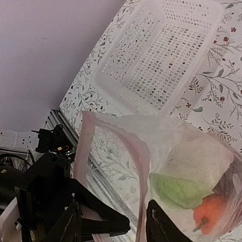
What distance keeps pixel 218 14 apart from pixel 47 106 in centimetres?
78.5

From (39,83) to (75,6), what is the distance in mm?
376

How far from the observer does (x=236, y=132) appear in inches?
12.59

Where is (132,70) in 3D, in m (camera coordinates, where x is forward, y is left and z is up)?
(0.540, -0.038, 0.165)

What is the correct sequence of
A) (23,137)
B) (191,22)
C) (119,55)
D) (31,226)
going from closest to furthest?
1. (31,226)
2. (191,22)
3. (23,137)
4. (119,55)

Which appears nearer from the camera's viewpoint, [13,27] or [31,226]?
[31,226]

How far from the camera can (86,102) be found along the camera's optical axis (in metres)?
0.649

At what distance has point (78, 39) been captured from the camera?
68.3 cm

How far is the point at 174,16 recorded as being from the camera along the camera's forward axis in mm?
474

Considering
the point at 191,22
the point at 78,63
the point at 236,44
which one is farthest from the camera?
the point at 78,63

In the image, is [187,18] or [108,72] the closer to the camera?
[187,18]

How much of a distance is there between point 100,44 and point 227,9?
505 millimetres

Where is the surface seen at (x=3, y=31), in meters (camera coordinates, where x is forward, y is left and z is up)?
(0.478, 0.438, 0.339)

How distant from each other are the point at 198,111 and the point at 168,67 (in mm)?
154

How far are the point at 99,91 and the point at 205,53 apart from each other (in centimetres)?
30.6

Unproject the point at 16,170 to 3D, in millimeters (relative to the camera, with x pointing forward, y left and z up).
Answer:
(162, 115, -55)

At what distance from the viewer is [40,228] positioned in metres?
0.125

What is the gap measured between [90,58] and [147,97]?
36.0 centimetres

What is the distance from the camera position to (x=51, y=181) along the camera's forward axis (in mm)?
142

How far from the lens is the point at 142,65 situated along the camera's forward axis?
0.515m

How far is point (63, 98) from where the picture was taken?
2.691 feet

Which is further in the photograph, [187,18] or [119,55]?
[119,55]

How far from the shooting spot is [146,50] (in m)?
0.520
